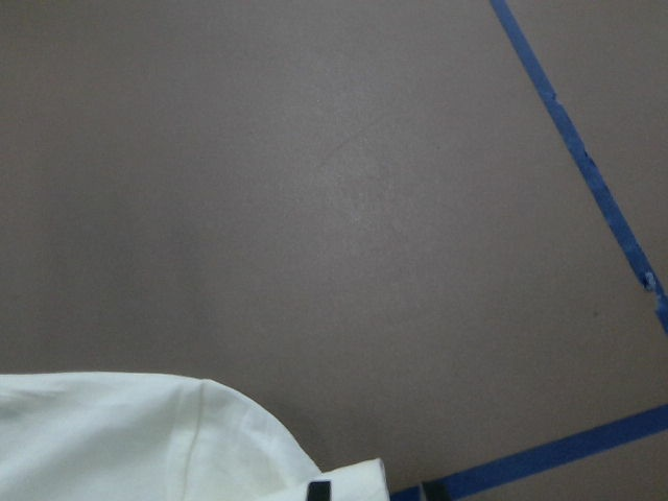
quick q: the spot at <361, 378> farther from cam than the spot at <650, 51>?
No.
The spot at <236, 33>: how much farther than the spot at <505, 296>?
6.4 centimetres.
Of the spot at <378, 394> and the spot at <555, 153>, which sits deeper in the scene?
The spot at <555, 153>.
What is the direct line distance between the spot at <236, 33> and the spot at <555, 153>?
20.6 centimetres.
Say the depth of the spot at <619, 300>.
23.9 centimetres.
